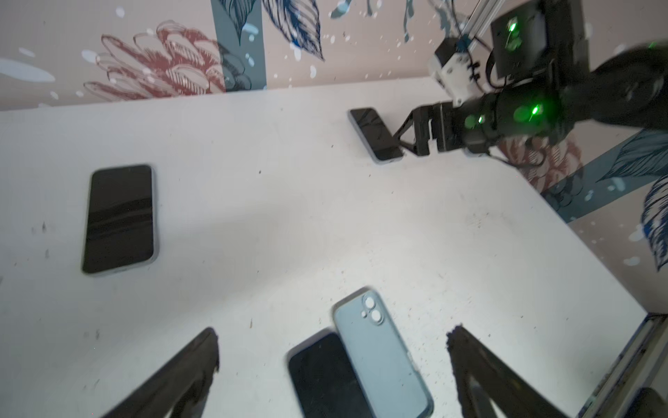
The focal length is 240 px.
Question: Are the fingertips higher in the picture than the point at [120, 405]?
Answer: Yes.

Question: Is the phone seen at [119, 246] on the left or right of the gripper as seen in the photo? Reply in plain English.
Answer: The phone seen at [119, 246] lies to the gripper's left.

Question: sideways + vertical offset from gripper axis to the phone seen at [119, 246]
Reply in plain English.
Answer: In the gripper's own frame, pointing the fingers straight at the phone seen at [119, 246] calls for a shift of 0.263 m left and 0.087 m down.

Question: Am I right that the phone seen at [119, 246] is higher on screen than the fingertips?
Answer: Yes.

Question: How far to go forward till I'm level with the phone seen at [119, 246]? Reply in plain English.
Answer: In the pointing direction, the distance still to close between the jaws and the phone seen at [119, 246] is 0.181 m.

